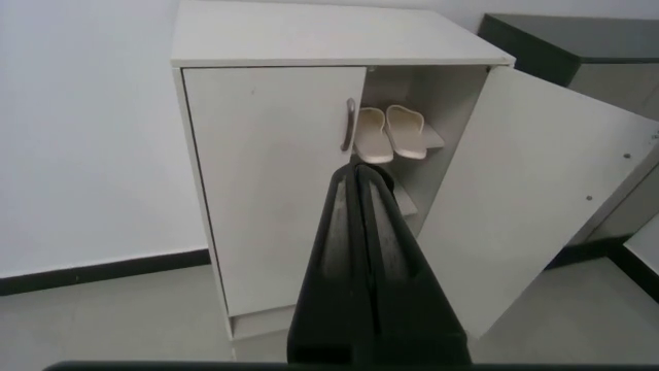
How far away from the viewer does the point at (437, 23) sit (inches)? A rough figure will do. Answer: 24 inches
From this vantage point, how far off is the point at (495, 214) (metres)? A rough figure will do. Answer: 0.63 metres
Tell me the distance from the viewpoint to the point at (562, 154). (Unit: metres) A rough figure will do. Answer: 0.50 metres
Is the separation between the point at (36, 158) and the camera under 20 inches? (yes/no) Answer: No
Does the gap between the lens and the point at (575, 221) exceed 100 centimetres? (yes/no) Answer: No
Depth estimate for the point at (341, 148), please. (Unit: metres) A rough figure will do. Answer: 0.52 metres
